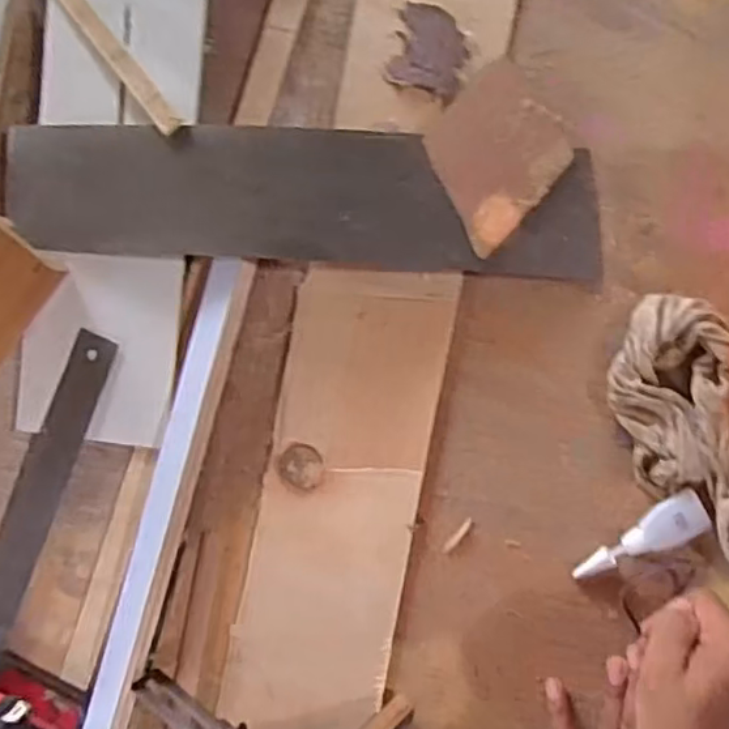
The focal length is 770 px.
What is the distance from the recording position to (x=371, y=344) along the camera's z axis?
1.911ft

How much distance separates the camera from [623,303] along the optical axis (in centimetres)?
54.7

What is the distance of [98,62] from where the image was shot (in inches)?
23.70

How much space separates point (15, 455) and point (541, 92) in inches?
19.54

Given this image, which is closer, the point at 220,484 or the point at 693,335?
the point at 693,335

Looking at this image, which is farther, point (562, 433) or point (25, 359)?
point (25, 359)

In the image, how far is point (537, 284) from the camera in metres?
0.56

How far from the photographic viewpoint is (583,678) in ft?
1.79

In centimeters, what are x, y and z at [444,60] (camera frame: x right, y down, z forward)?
(6.2, -22.7, 56.6)

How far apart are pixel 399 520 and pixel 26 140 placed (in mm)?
412

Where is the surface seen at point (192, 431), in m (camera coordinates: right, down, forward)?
(-0.126, 0.050, 0.595)

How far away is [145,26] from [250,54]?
0.259 ft

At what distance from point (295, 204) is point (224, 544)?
0.27 metres

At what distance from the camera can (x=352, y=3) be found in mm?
588

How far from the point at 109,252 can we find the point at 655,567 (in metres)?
0.47

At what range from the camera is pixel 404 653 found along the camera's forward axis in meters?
0.58

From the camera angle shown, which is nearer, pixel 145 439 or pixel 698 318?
pixel 698 318

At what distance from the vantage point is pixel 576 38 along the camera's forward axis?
1.794 ft

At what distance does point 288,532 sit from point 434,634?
0.14 m

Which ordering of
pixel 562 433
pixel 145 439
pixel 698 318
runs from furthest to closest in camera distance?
1. pixel 145 439
2. pixel 562 433
3. pixel 698 318

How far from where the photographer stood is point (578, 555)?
55.6 centimetres

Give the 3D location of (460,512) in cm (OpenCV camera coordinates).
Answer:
(7.4, 11.0, 56.8)

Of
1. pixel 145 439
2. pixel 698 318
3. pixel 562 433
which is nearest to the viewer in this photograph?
pixel 698 318
